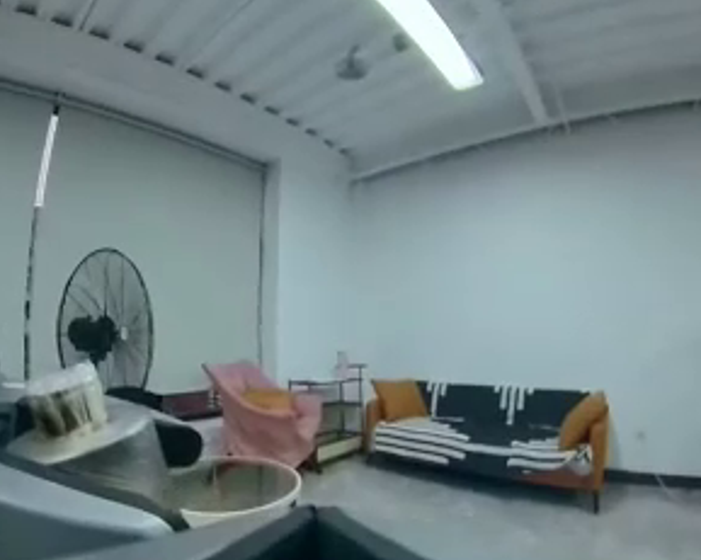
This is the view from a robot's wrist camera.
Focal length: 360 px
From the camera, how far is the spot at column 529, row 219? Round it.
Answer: around 9ft
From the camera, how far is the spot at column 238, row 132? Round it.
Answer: around 9ft
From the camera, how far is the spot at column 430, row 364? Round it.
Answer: around 10ft
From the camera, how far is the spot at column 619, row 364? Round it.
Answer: around 8ft
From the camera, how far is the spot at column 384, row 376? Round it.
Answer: around 11ft
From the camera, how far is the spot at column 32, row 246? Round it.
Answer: around 6ft
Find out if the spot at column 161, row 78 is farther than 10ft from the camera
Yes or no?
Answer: no
